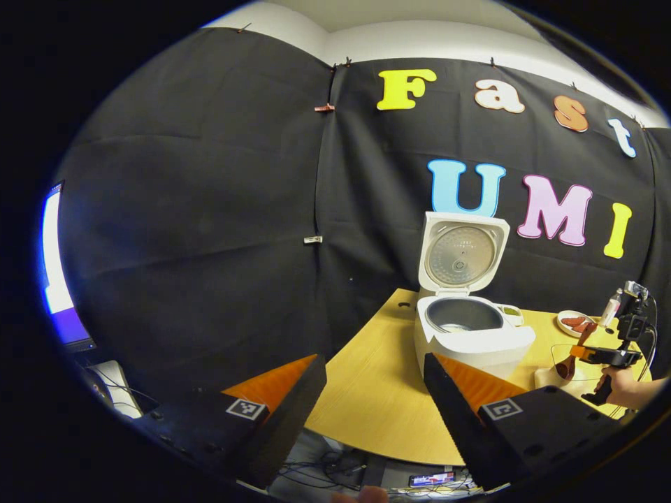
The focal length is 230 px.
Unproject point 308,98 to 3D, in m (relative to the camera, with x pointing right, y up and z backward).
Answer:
(-0.166, 0.817, -0.825)

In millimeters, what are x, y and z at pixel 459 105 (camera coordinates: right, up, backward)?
(504, 744, -669)

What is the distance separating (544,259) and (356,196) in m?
0.908

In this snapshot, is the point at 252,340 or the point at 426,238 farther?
the point at 252,340

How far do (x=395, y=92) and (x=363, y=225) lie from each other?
0.777 m

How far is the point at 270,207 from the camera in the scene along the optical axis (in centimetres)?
82.5

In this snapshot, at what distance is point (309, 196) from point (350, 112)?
53.1cm

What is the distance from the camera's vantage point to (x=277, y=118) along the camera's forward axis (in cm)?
73.2

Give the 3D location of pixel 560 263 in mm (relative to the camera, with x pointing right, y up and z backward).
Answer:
(920, -49, -568)

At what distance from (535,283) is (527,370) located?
19.94 inches

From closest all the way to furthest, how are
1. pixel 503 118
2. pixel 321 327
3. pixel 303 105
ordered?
pixel 503 118, pixel 303 105, pixel 321 327

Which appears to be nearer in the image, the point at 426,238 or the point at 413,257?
the point at 426,238

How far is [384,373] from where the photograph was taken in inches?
18.50

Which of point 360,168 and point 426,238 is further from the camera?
point 360,168

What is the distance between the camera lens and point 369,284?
1.104 metres

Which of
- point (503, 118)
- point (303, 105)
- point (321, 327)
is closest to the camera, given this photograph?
point (503, 118)

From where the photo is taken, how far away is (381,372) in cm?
47.3

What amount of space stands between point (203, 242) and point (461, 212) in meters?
0.963

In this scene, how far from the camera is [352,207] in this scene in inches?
40.53

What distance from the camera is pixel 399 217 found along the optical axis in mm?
945

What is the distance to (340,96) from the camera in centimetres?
89.8

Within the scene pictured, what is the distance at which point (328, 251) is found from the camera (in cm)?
109.9

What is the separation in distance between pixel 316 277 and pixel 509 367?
93.4 cm
